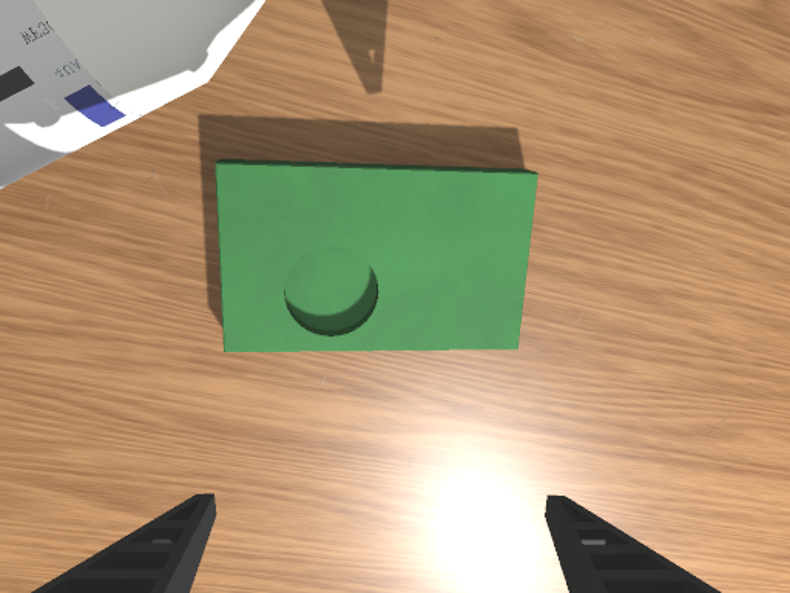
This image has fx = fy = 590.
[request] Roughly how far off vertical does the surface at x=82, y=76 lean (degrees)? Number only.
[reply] 49
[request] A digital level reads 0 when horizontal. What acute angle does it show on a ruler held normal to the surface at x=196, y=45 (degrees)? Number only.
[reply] 29
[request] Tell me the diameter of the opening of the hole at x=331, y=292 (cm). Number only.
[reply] 3
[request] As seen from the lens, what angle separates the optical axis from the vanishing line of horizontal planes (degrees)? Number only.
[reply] 71
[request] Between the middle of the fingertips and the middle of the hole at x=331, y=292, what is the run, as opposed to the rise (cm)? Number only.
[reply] 3
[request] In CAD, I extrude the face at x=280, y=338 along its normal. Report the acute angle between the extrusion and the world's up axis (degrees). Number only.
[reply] 0
